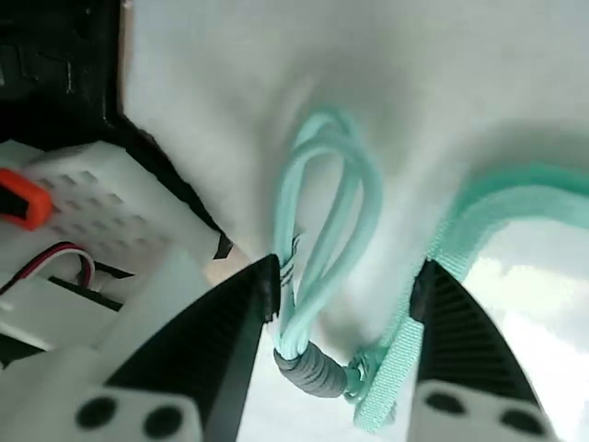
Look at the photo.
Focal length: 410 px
### How much depth separates the surface at 271,117 from the surface at 191,217? Tell me briefly.
Roughly 23 mm.

### distance the grey bead at 312,374 and the surface at 191,217
Tell me briefly.
78 mm or so.

### How far from the camera would you say the grey bead at 312,374 is? Tell me briefly.
Approximately 166 mm.

### Depth reading at the surface at 379,164? Tell me briefly.
It's roughly 139 mm from the lens.

### Taking 200 mm as the threshold, is the surface at 144,85 beyond it from the camera? (yes/no)
no

### When you look at this picture and think about how far things are from the camera, which would you say is nearer, the surface at 221,211 or the surface at 270,279? Tell me briefly.
I'd say the surface at 270,279.

### What's the z-distance of the surface at 337,272 from the camera? Tell me briefly.
Around 147 mm.

